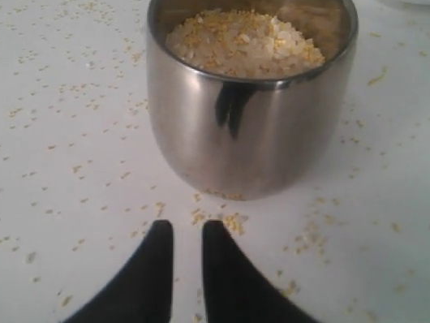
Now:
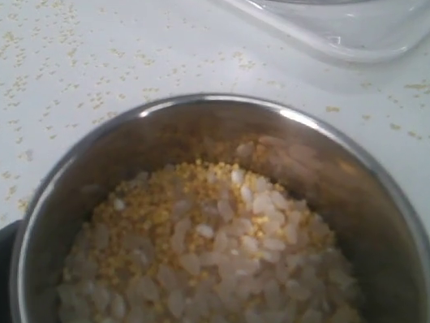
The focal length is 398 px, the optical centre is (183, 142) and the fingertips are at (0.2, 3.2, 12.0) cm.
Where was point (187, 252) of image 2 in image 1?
[232, 43]
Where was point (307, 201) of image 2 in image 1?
[314, 41]
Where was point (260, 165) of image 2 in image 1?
[292, 20]
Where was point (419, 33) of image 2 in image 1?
out of view
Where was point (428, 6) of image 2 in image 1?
out of view
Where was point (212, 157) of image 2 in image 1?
[262, 11]
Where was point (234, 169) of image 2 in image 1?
[273, 18]
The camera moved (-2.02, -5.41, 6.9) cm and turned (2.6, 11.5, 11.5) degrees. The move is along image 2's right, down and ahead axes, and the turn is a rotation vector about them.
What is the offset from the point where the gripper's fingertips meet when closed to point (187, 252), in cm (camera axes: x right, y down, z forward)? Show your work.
In image 1: (232, 43)
Lens distortion: small
With the camera's turn undone = (232, 43) rotated by (-2.6, -11.5, -11.5) degrees = (134, 62)
Shift in y = 62 - 252 = -190 px
Pixels from centre = 62 - 142 = -80 px
Depth = (focal length × move down - pixels from centre × move ahead) / shift = (398 × (-5.41) - (-80) × 6.9) / (-190) = (-2153.18 - (-552)) / (-190) = -1601.18 / (-190) = 8.4 cm
Right of the camera = (x - centre x) × depth / focal length = (187 - 183) × 8.4 / 398 = 0.1 cm
Down from the camera = (y - centre y) × depth / focal length = (252 - 142) × 8.4 / 398 = 2.3 cm
Offset = (right, down, depth) - fingertips = (0.1, 2.3, 8.4) - (0.2, 3.2, 12.0) = (-0.1, -0.9, -3.6) cm
Is that point where the fingertips would close? no
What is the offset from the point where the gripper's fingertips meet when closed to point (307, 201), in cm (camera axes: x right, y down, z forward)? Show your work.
In image 1: (314, 41)
Lens distortion: small
With the camera's turn undone = (314, 41) rotated by (-2.6, -11.5, -11.5) degrees = (210, 48)
Shift in y = 48 - 201 = -153 px
Pixels from centre = 48 - 142 = -94 px
Depth = (focal length × move down - pixels from centre × move ahead) / shift = (398 × (-5.41) - (-94) × 6.9) / (-153) = (-2153.18 - (-648.6)) / (-153) = -1504.58 / (-153) = 9.8 cm
Right of the camera = (x - centre x) × depth / focal length = (307 - 183) × 9.8 / 398 = 3.1 cm
Down from the camera = (y - centre y) × depth / focal length = (201 - 142) × 9.8 / 398 = 1.5 cm
Offset = (right, down, depth) - fingertips = (3.1, 1.5, 9.8) - (0.2, 3.2, 12.0) = (2.9, -1.7, -2.2) cm
Is that point where the fingertips would close? no
